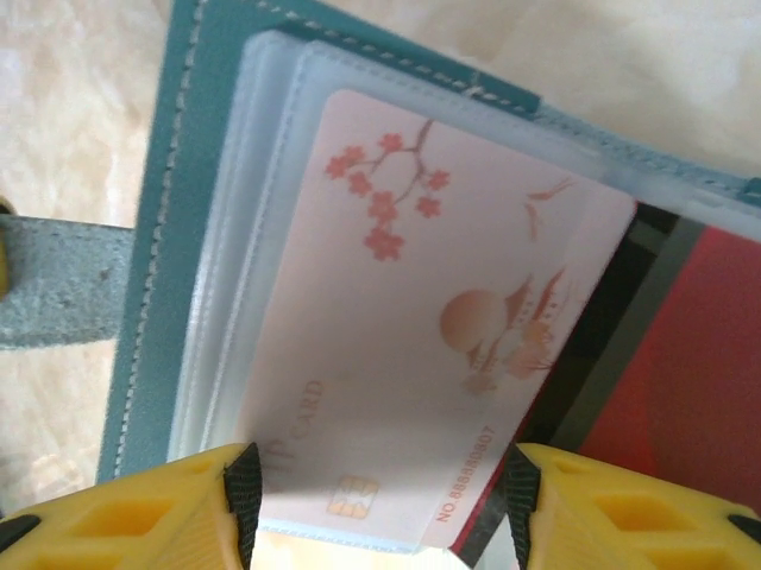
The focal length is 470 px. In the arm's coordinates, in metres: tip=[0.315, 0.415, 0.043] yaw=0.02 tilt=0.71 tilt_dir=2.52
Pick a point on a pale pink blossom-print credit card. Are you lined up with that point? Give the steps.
Pale pink blossom-print credit card: at (447, 254)
Where the gripper would land if it went straight down: (383, 466)
Error right in the image: about 0.018 m
Error up in the image: about 0.043 m
Image right, in the arm's axes = (cos(yaw), sin(yaw)) = (cos(0.02), sin(0.02)) = (1.000, 0.020)
Image up, in the arm's axes = (-sin(yaw), cos(yaw)) = (-0.020, 1.000)
Move = error right * image right + error up * image up = 0.018 * (1.000, 0.020) + 0.043 * (-0.020, 1.000) = (0.017, 0.043) m
New position = tip + move = (0.315, 0.415) + (0.017, 0.043) = (0.332, 0.458) m
Length of the move = sqrt(0.017^2 + 0.043^2) = 0.046 m
Lined up (within 0.02 m)? 0.046 >= 0.02, so no
